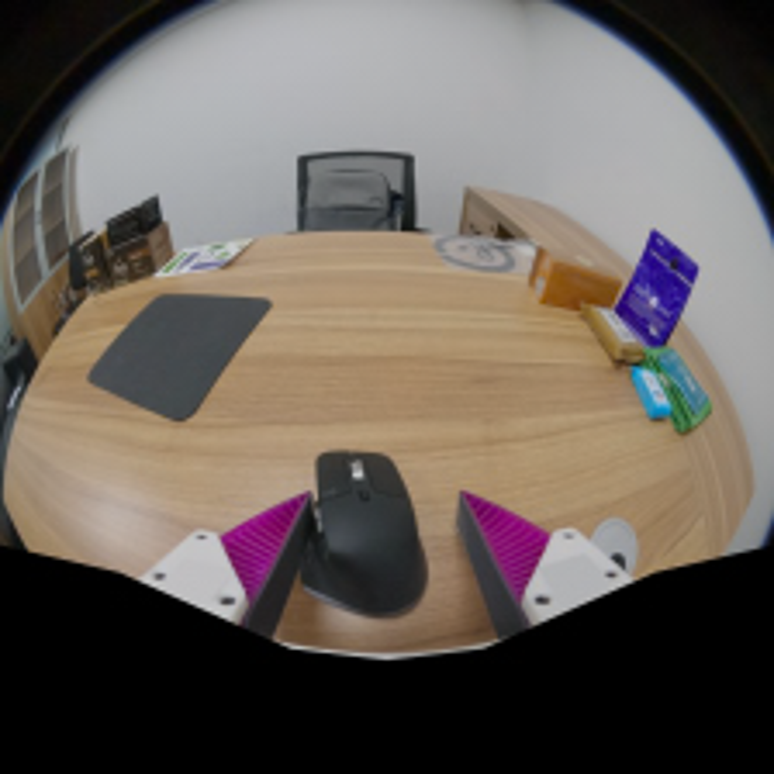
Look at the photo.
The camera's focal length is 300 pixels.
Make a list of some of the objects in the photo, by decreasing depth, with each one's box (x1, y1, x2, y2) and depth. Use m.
- black mesh office chair: [297, 152, 415, 232]; 0.820 m
- brown small box: [529, 249, 622, 311]; 0.383 m
- brown small box: [580, 304, 646, 363]; 0.342 m
- black mouse pad: [90, 294, 270, 422]; 0.300 m
- black computer mouse: [301, 453, 425, 615]; 0.142 m

